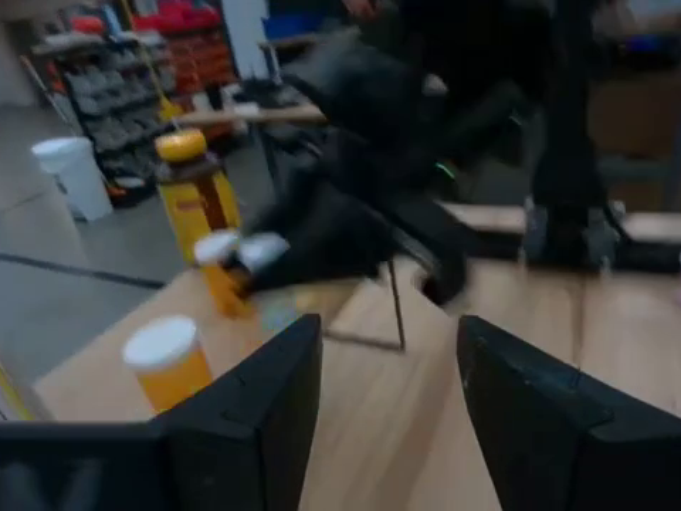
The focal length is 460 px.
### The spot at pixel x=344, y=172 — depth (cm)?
~26.1cm.

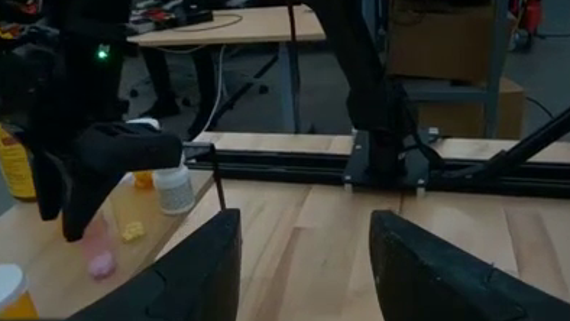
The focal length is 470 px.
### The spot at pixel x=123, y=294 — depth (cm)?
~6.5cm.

